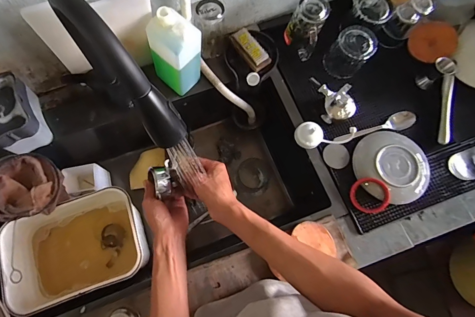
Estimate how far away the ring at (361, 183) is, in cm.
64.9
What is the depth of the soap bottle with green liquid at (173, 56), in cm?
64.0
